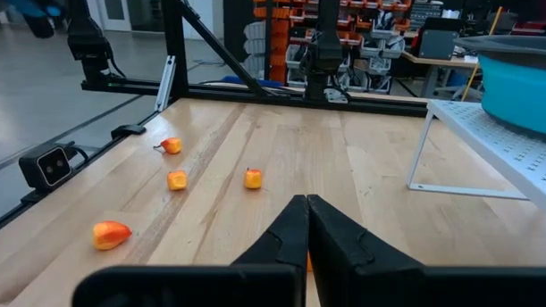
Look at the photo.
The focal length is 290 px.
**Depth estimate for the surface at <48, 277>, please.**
0.276 metres

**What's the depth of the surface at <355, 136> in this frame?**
0.605 metres

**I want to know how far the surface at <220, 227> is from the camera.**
0.347 metres

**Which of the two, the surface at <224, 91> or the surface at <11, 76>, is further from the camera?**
The surface at <11, 76>

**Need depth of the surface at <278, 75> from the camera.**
2.749 metres

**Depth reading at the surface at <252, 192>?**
0.413 metres

